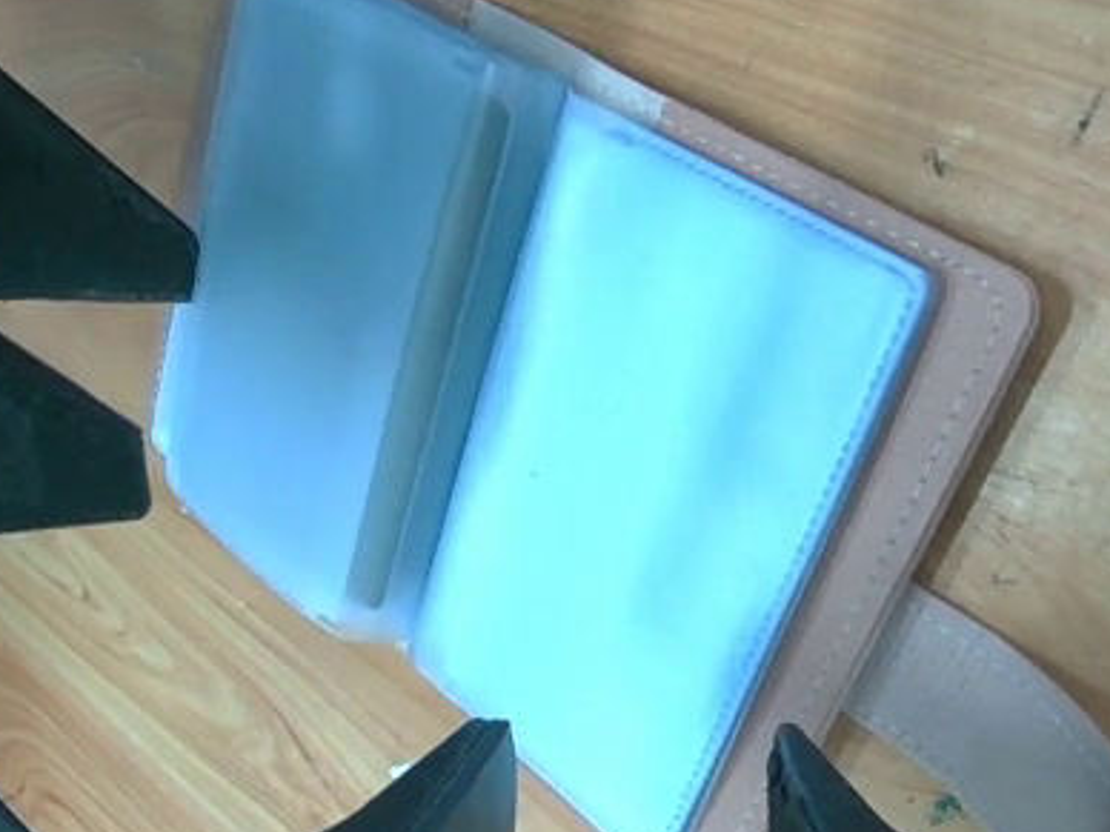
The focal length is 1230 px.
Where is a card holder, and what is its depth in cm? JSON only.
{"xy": [585, 381], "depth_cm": 18.0}
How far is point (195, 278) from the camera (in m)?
0.215
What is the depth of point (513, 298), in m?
0.187
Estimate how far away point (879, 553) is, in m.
0.164
